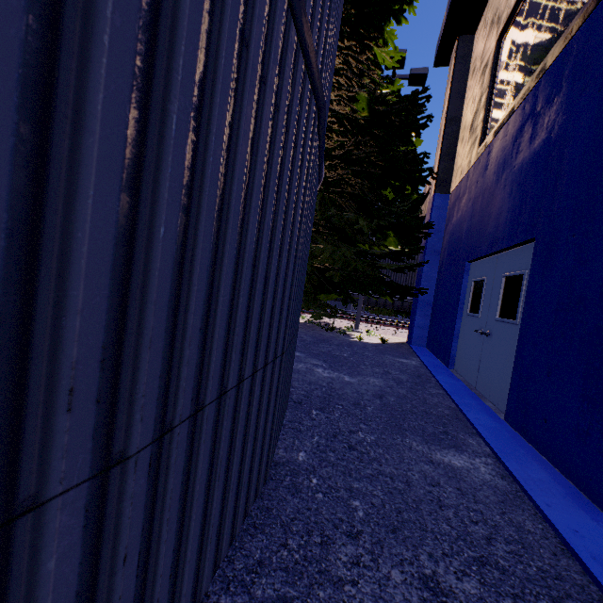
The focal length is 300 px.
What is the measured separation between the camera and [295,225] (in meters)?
2.01

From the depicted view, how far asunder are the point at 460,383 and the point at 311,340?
3.95m

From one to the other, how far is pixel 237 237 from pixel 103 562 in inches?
40.9

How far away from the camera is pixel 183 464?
1045mm

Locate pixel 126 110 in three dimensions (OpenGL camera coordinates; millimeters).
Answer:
(-372, 406, -642)

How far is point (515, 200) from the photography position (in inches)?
187

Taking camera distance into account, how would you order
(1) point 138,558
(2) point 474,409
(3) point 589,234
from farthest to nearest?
(2) point 474,409 → (3) point 589,234 → (1) point 138,558

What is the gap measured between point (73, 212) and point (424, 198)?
2656 centimetres

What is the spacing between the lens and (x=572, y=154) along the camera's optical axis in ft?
11.3

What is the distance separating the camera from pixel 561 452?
2.91m

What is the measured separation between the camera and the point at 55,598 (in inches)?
25.7

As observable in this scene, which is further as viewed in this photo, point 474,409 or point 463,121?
point 463,121

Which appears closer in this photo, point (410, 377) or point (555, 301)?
point (555, 301)

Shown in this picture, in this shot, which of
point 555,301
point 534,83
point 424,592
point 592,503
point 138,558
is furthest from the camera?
point 534,83

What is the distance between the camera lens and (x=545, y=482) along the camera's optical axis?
8.79 feet

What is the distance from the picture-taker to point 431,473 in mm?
2662

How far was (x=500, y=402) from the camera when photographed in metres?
4.50

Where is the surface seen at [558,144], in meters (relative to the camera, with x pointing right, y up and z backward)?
(3.21, 1.96, -3.77)

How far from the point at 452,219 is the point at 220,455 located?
9405mm

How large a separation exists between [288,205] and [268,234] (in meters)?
0.37

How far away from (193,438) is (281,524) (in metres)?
1.21

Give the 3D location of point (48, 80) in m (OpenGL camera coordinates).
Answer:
(-0.43, 0.37, -0.51)
